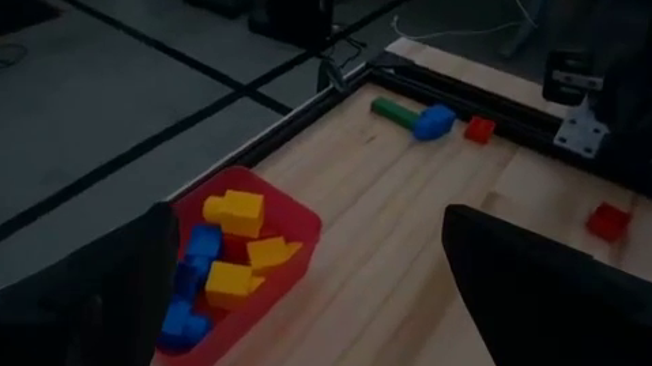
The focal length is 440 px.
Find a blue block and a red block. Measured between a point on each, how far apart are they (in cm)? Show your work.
Blue block: at (434, 121), depth ~ 60.9 cm
Red block: at (607, 223), depth ~ 48.2 cm
Difference in the image plane ~ 19.1 cm
Depth difference = 60.9 - 48.2 = 12.7 cm
Total distance = sqrt(difference in the image plane**2 + depth difference**2) = sqrt(19.1**2 + 12.7**2) = 22.9 cm
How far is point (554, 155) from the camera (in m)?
0.592
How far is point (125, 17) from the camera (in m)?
2.960
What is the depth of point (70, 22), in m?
2.877
